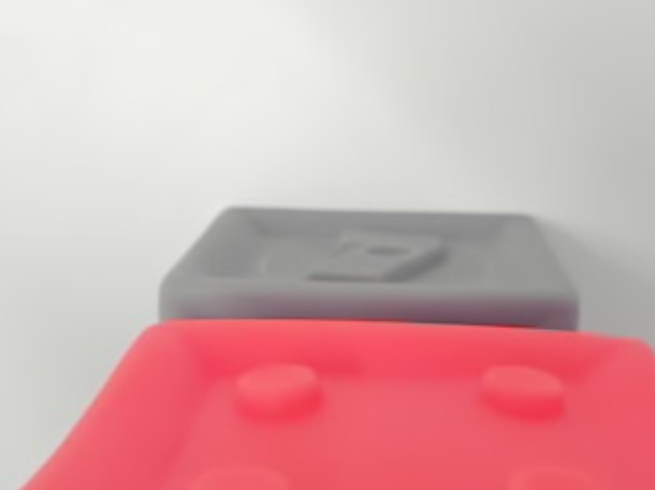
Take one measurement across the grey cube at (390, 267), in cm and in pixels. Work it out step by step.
Actual size ≈ 5.4 cm
Endpoints: (178, 262), (563, 272)
Apparent size = sqrt((563 - 178)^2 + (272 - 262)^2) = 385 px
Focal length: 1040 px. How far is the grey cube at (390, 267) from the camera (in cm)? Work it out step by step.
Depth = focal length * actual size / apparent size = 1040 * 5.4 / 385 = 14.6 cm
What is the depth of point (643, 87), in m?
0.175
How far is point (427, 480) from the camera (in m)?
0.079
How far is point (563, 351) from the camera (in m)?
0.104
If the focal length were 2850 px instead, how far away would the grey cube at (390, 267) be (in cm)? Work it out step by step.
Depth = focal length * actual size / apparent size = 2850 * 5.4 / 385 = 40.0 cm
